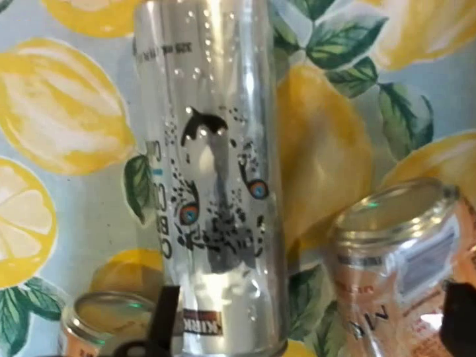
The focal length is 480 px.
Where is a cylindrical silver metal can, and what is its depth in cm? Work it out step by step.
Pixel: (202, 43)
Edge pixels: (155, 185), (279, 178)
Size in the image = sqrt((279 - 155)^2 + (185 - 178)^2) = 124 px
True size: about 5.2 cm
Distance from the camera = focal length * true size / size in the image = 480 * 5.2 / 124 = 20.1 cm
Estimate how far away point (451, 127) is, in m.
0.23
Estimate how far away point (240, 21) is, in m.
0.19
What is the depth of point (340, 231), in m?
0.21
